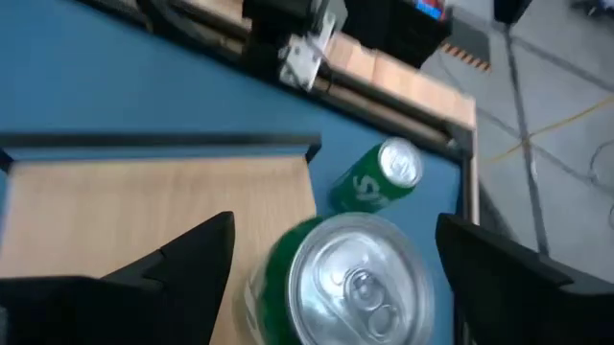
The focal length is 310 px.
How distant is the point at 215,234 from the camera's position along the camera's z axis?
85 mm

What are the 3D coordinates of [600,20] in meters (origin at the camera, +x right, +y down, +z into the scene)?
(3.168, -1.674, 3.362)

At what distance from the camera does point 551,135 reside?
2213 mm

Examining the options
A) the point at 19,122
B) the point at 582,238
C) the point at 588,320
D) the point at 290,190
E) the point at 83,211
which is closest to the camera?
the point at 588,320

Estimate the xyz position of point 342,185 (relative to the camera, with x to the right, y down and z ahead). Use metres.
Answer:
(0.041, 0.015, 0.386)

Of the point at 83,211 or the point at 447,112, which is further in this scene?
the point at 447,112

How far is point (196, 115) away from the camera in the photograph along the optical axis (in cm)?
41.1

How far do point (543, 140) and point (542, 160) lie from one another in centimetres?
19.9

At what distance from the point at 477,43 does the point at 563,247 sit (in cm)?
161.2

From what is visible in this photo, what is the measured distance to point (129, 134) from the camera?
187 mm

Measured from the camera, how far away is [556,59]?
272.5cm

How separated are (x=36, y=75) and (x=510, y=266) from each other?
49.2cm

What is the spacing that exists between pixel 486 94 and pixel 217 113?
89.79 inches

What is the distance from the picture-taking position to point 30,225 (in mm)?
176

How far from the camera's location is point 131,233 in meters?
0.193

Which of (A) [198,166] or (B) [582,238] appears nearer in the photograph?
(A) [198,166]

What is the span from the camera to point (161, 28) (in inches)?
16.85

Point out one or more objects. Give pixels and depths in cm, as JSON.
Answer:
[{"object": "green can", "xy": [346, 282], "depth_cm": 10.5}]
